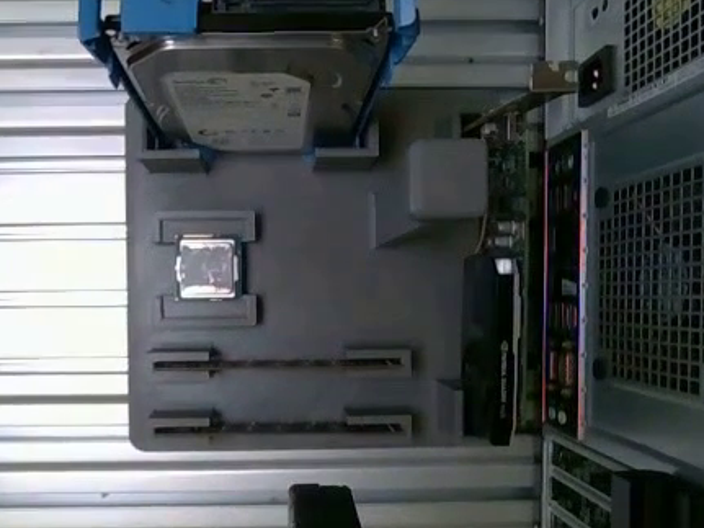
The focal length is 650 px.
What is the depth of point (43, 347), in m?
0.377
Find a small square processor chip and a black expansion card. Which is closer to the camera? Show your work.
Small square processor chip: pixel (206, 268), depth ≈ 35.8 cm
Black expansion card: pixel (487, 350), depth ≈ 31.0 cm
Comparison: 31.0 < 35.8
Answer: black expansion card
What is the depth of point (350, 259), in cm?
37.0
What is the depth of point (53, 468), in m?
0.378
